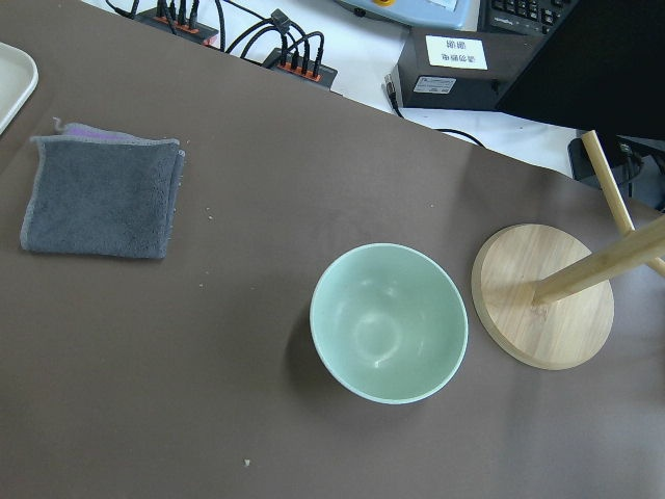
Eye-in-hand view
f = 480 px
would the grey cloth @ column 105, row 189 be more than 24 cm across
Write 1 for yes and 0 for no.
0
Find the distance between the pale green bowl @ column 387, row 311 and the camera. [cm] No need to be exact. Reply in plain English.
45 cm from the camera.
